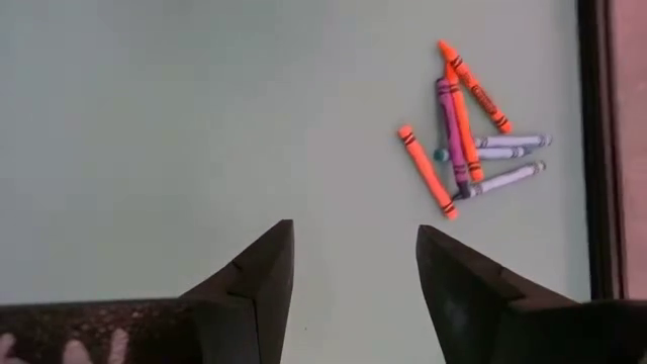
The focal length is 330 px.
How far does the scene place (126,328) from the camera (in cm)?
3.5

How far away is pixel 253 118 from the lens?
19.5 cm

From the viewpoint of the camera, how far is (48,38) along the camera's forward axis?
0.165 metres

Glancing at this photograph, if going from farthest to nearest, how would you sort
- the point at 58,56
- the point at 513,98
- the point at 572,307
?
the point at 513,98 > the point at 58,56 > the point at 572,307

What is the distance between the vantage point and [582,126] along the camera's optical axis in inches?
10.34

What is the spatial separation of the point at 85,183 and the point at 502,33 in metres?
0.288

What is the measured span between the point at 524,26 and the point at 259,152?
0.217 meters

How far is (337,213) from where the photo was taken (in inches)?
8.43

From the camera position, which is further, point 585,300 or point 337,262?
point 585,300

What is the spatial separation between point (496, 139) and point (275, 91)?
0.163m

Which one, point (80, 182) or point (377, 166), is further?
point (377, 166)

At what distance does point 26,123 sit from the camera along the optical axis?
16.5 cm

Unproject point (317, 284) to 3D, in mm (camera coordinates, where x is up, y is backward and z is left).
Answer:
(-65, -214, 5)

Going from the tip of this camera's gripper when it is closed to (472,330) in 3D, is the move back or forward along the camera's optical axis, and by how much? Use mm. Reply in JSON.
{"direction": "back", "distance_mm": 36}

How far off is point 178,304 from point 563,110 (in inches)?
12.14

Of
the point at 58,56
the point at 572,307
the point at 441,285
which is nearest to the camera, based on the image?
the point at 572,307

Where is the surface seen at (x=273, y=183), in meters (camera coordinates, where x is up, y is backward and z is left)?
(0.001, -0.201, 0.032)

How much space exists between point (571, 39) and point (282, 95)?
23.4 centimetres

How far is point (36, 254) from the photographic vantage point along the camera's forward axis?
17.0 centimetres

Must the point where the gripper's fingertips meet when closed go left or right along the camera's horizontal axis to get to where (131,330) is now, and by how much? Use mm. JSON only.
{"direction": "left", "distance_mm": 31}

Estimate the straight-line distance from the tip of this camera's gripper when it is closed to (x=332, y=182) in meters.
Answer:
0.105

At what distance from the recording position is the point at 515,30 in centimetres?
24.1

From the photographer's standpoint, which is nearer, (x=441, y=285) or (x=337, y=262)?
(x=441, y=285)

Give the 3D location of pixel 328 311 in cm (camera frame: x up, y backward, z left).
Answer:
(-8.4, -21.7, -0.1)

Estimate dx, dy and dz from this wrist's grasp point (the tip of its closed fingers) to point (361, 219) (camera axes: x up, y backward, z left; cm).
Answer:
(-0.5, -11.0, -1.3)

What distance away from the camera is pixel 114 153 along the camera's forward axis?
0.580 ft

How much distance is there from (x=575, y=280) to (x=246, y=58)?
313 millimetres
